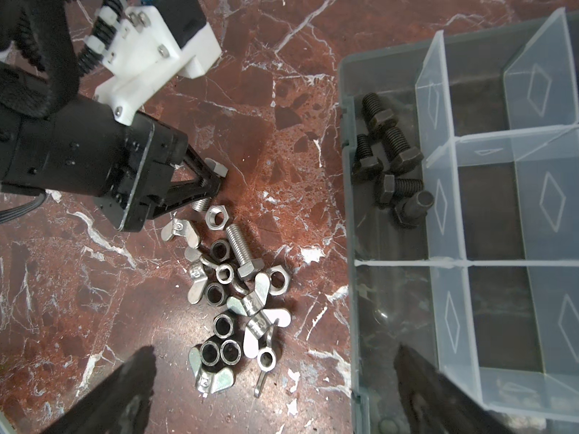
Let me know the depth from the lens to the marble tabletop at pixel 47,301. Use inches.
About 11 inches from the camera.
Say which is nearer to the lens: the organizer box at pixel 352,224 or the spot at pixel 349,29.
It's the organizer box at pixel 352,224.
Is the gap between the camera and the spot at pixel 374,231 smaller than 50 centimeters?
Yes
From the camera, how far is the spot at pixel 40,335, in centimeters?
The spot at pixel 40,335 sits about 27 centimeters away.
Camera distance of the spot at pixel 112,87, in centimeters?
The spot at pixel 112,87 sits about 15 centimeters away.
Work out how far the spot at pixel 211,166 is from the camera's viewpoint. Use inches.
The camera is 9 inches from the spot at pixel 211,166.
